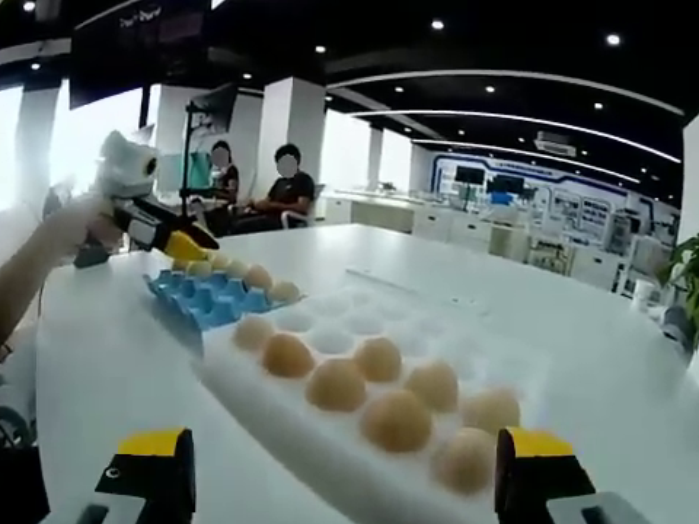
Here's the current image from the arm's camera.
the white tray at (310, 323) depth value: 32.0 cm
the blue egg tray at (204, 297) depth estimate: 35.9 cm
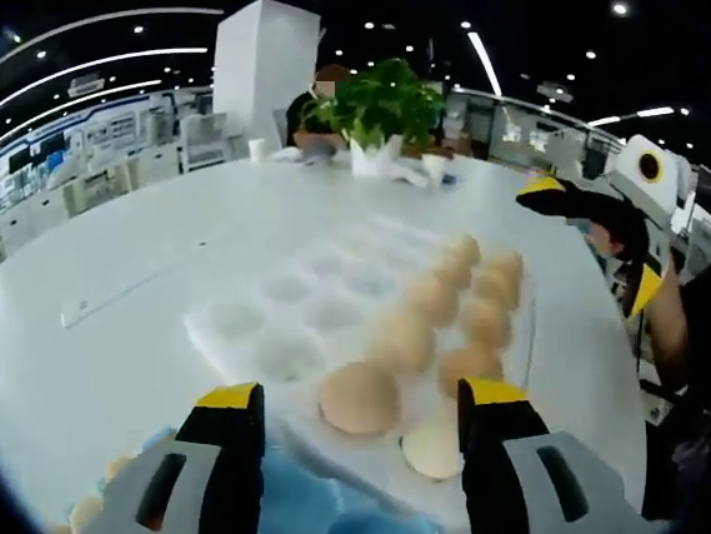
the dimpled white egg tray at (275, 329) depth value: 17.7 cm
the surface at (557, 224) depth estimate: 55.0 cm
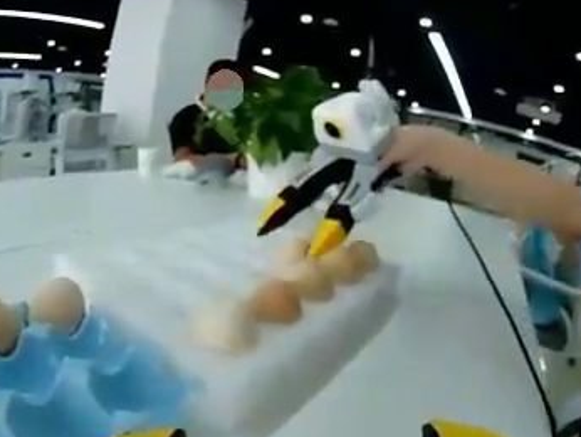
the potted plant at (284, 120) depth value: 75.4 cm
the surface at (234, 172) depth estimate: 106.7 cm
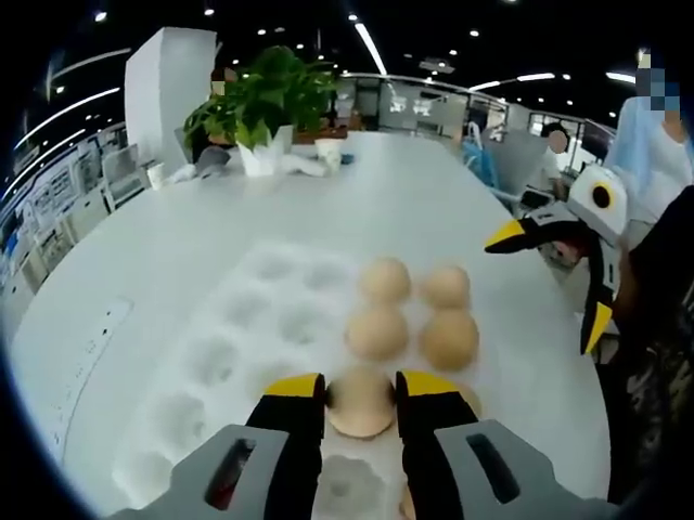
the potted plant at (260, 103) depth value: 34.8 cm
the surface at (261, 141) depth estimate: 42.6 cm
